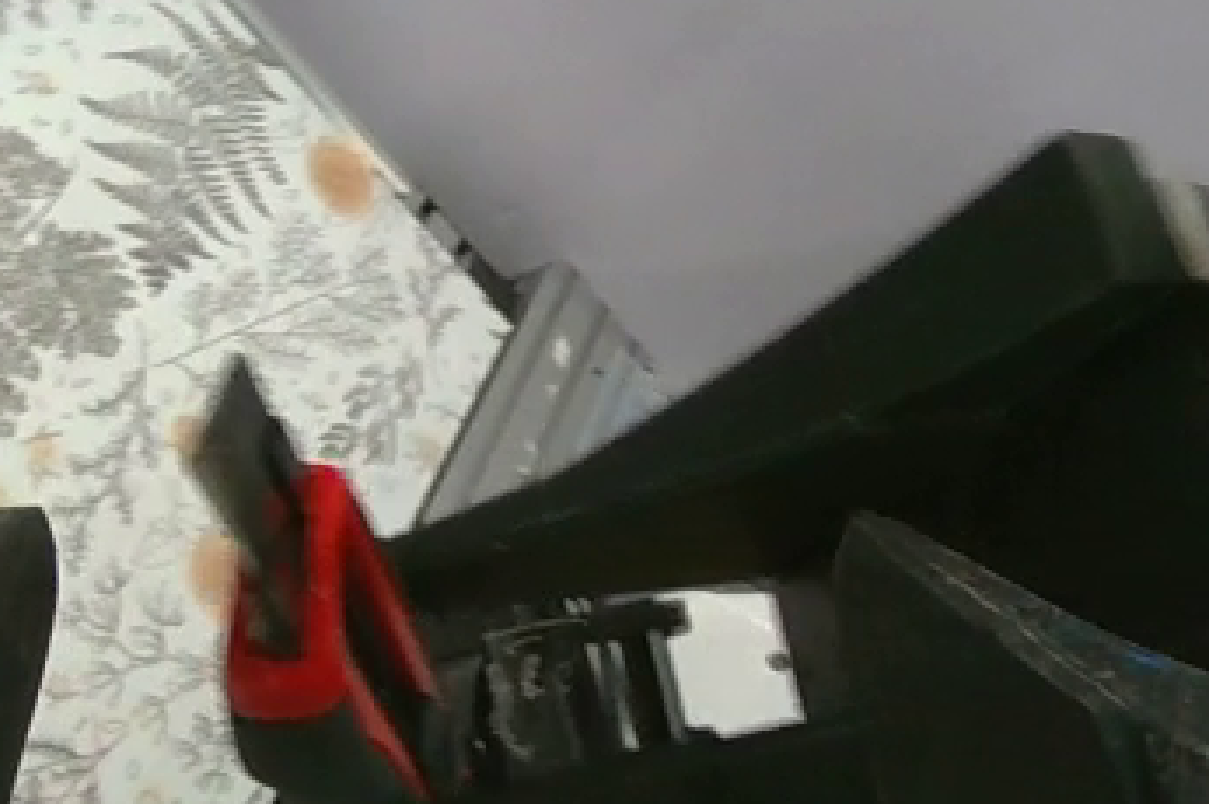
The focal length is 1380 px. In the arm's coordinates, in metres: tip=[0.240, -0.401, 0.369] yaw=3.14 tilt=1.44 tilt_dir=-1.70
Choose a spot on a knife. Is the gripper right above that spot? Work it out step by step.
Knife: at (305, 630)
Spot straight below the gripper: (343, 586)
Error right in the picture ≈ -0.010 m
Error up in the picture ≈ -0.010 m
Picture right, in the arm's axes = (cos(yaw), sin(yaw)) = (cos(3.14), sin(3.14)) = (-1.000, 0.002)
Picture up, in the arm's axes = (-sin(yaw), cos(yaw)) = (-0.002, -1.000)
Move = error right × picture right + error up × picture up = -0.010 × (-1.000, 0.002) + (-0.010) × (-0.002, -1.000) = (0.010, 0.010) m
New position = tip + move = (0.240, -0.401) + (0.010, 0.010) = (0.250, -0.391) m
Length of the move = √(0.010² + 0.010²) = 0.014 m
Lined up (within 0.02 m)? 0.014 < 0.02, so yes
